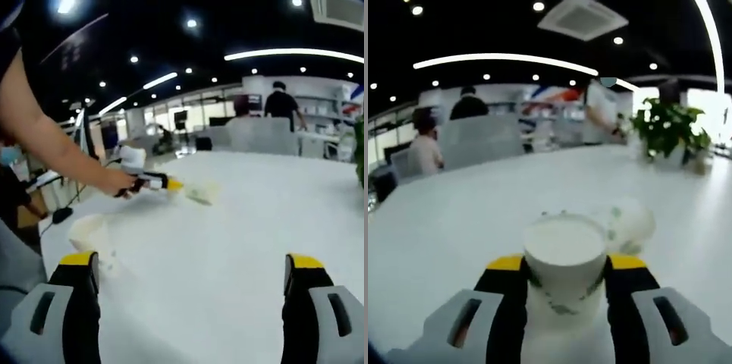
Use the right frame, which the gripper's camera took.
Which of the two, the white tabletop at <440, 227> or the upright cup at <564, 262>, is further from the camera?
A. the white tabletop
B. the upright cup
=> A
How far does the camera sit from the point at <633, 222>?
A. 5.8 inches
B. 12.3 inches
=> A
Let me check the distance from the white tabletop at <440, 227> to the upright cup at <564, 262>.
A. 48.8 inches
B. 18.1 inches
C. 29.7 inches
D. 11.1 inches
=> D
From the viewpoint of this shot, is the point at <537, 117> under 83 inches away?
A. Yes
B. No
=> B
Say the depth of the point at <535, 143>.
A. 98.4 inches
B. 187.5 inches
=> A
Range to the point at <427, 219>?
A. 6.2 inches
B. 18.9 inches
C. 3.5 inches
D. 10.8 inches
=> D
